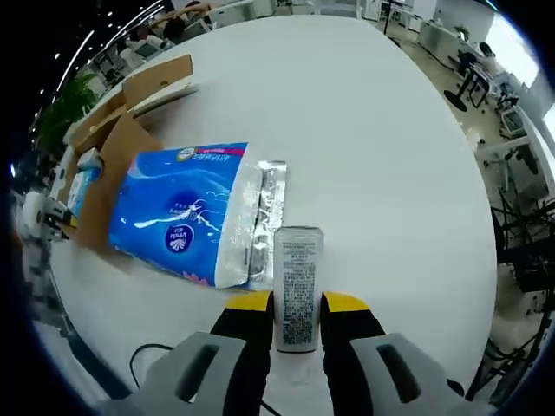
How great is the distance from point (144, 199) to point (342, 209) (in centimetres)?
16.3

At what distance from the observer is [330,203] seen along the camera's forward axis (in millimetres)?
160

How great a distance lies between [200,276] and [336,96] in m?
0.248

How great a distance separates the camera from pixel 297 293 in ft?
0.315

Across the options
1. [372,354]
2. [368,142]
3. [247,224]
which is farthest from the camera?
[368,142]

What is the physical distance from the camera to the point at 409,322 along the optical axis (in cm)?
12.3

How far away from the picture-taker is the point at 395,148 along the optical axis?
0.173 m

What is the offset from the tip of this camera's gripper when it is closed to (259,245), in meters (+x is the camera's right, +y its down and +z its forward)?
(-0.036, -0.027, 0.019)

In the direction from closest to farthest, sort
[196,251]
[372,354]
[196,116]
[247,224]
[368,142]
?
[372,354], [196,251], [247,224], [368,142], [196,116]

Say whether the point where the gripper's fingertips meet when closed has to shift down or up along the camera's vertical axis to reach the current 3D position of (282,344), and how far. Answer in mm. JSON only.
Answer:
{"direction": "down", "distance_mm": 27}

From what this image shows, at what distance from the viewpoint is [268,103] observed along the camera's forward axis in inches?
8.19

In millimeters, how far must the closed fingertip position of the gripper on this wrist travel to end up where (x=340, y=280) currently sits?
33

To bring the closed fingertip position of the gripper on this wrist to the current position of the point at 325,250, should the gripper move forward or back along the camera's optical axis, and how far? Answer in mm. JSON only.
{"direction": "forward", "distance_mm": 22}

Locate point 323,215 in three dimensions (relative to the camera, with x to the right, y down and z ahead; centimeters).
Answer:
(2.9, 0.4, 15.7)

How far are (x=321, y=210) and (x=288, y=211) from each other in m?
0.029

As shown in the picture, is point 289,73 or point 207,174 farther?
point 289,73

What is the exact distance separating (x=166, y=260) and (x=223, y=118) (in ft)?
0.633

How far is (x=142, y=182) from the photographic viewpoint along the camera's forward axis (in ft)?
0.358

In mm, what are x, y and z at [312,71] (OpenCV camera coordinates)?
(36, -224, 229)

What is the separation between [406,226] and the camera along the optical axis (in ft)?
0.483

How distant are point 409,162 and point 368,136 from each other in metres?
0.056

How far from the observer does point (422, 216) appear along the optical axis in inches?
5.84

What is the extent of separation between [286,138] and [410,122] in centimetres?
17.0

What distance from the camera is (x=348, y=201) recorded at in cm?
15.9

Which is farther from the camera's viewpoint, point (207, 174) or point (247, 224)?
point (247, 224)

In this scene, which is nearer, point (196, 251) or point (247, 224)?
point (196, 251)

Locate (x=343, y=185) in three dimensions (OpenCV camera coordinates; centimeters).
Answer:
(5.0, -2.4, 16.4)
